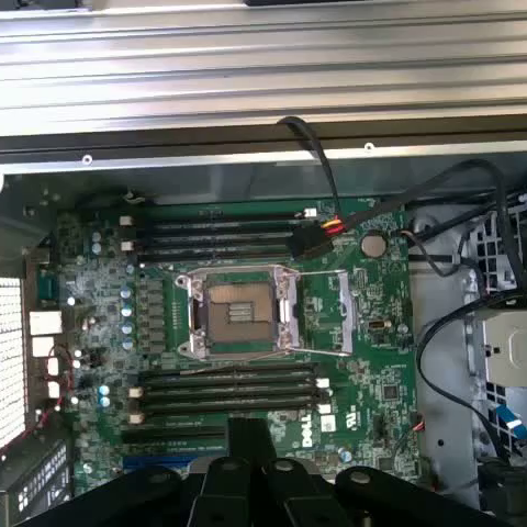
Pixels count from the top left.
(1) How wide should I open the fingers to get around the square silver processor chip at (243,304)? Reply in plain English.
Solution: Just about 0.086 m.
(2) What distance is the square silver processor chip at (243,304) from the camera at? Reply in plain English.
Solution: That's 0.359 m.
